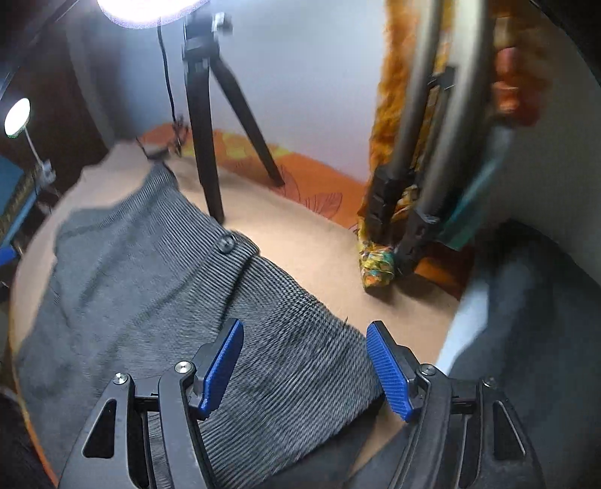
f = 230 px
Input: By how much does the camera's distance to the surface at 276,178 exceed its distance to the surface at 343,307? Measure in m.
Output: 0.07 m, approximately.
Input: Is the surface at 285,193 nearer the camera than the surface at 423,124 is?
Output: Nope.
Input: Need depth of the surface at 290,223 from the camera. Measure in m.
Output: Close to 0.24 m.
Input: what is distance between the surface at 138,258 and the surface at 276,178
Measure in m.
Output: The distance is about 0.18 m.
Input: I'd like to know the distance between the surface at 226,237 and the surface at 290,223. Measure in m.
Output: Estimated: 0.07 m.
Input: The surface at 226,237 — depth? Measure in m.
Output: It's about 0.21 m away.
